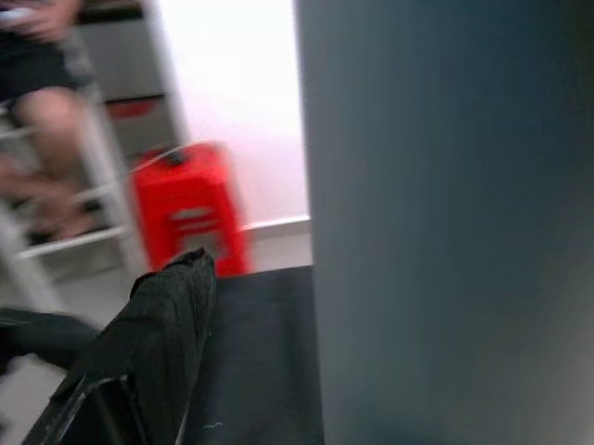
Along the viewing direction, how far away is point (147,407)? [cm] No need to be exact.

Around 6 cm.

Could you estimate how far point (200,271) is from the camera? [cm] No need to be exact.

Around 9 cm.

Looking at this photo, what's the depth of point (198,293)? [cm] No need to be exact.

Around 8 cm.

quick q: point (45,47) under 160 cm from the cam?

Yes.

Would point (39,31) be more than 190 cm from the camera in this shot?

No.

